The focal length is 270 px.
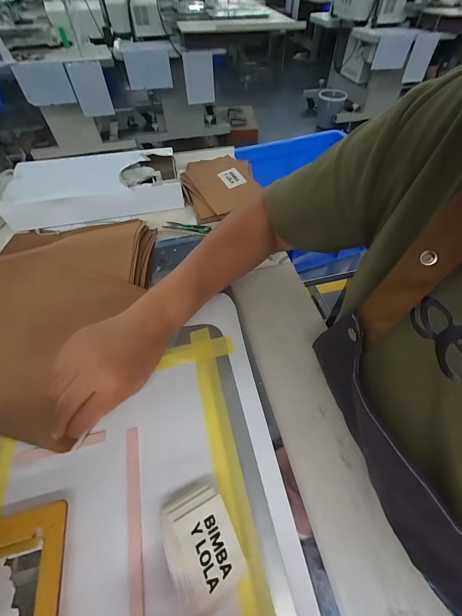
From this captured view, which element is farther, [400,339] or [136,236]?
[136,236]

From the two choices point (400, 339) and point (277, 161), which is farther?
point (277, 161)

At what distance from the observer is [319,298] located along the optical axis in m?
1.049

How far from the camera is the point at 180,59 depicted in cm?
173.1

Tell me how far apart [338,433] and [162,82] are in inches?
96.12

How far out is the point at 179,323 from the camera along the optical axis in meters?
0.300

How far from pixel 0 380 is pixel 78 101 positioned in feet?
7.539

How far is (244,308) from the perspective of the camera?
378 millimetres

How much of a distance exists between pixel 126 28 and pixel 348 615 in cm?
292.1

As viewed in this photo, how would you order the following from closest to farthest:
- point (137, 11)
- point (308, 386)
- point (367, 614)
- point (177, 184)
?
point (367, 614)
point (308, 386)
point (177, 184)
point (137, 11)

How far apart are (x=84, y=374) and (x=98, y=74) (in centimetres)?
227.4

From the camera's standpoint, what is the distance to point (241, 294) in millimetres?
392

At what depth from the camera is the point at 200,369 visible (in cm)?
31.8

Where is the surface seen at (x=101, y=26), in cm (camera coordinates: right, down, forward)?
(-90.1, -196.2, 176.5)

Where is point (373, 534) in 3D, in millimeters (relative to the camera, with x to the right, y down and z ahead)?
(130, 206, 254)

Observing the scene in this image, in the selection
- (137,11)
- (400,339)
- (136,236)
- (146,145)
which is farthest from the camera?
(146,145)

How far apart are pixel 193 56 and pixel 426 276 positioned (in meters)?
2.216

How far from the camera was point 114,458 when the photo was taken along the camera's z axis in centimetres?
27.1

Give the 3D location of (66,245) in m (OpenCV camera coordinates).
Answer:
(-0.254, -0.099, 0.414)

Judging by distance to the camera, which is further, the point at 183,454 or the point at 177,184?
the point at 177,184

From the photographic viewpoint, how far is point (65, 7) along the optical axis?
63.30 inches

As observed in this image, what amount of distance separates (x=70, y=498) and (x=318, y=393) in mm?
266

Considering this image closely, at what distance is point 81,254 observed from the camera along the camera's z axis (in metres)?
0.393
